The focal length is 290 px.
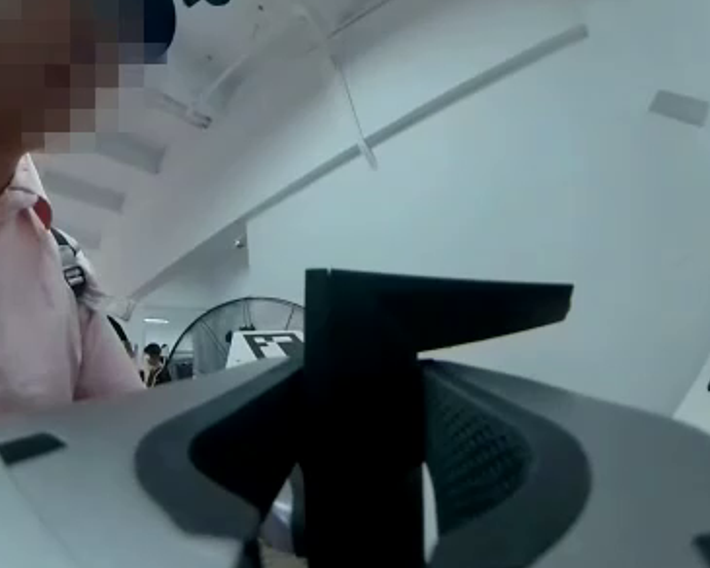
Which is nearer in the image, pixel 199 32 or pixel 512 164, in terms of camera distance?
pixel 512 164

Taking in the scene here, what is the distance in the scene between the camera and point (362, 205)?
1412 millimetres

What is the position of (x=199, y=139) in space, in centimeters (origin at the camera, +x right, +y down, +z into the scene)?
(-153.8, -134.2, 240.9)

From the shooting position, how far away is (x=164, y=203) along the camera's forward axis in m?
2.673

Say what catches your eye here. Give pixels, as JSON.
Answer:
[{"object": "telephone", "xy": [360, 460]}]

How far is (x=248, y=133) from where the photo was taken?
195.7 centimetres

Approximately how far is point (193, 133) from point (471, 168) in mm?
2762

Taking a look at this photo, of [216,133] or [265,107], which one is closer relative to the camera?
[265,107]

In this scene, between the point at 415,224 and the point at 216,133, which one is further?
the point at 216,133

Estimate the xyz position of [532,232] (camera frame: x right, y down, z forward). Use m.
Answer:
(0.665, -0.169, 0.991)

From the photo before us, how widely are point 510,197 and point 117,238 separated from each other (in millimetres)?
4659

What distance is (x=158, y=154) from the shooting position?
9.271 feet

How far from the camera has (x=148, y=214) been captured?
9.546 feet

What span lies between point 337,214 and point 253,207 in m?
0.669

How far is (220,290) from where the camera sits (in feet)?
7.887

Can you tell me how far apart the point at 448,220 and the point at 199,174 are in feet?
7.299

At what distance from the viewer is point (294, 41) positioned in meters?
1.656

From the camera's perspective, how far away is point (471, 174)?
112.3 cm
